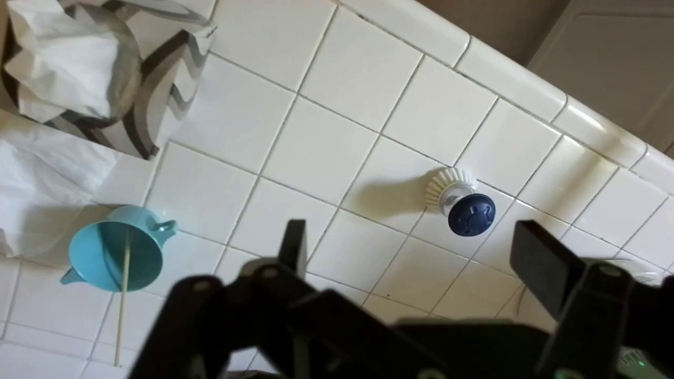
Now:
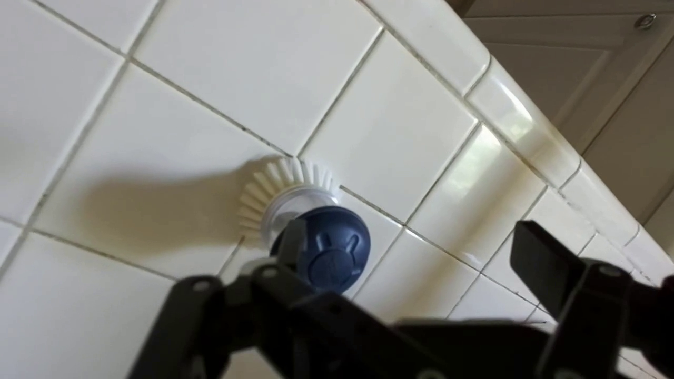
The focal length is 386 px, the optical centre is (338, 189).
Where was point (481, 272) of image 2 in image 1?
[572, 225]
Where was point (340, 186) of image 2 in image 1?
[476, 179]
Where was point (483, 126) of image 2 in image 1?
[565, 137]
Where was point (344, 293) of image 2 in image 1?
[480, 237]
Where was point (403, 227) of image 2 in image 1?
[515, 199]
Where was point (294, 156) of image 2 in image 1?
[451, 166]
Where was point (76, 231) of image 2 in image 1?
[355, 208]
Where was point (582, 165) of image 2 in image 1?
[649, 150]
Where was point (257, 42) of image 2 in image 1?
[434, 116]
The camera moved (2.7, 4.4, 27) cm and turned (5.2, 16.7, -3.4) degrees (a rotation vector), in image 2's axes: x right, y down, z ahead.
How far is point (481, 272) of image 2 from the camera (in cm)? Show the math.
In image 1: (572, 225)
Lens distortion: small
Without the rotation = (572, 225) rotated by (-5.2, -16.7, 3.4) degrees = (437, 264)
Shift in x = 437 − 481 = -44 px
Pixels from centre = 437 − 338 = 99 px
Depth = (focal length × move right − pixels from centre × move ahead) / shift = (386 × 2.7 − 99 × 27) / (-44) = (1042.2 − 2673) / (-44) = -1630.8 / (-44) = 37.1 cm
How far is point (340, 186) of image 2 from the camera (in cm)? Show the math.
In image 1: (476, 179)
Lens distortion: small
Without the rotation = (476, 179) rotated by (-5.2, -16.7, 3.4) degrees = (358, 218)
Shift in y = 218 − 186 = 32 px
Pixels from centre = 218 − 189 = 29 px
Depth = (focal length × move down − pixels from centre × move ahead) / shift = (386 × 4.4 − 29 × 27) / 32 = (1698.4 − 783) / 32 = 915.4 / 32 = 28.6 cm
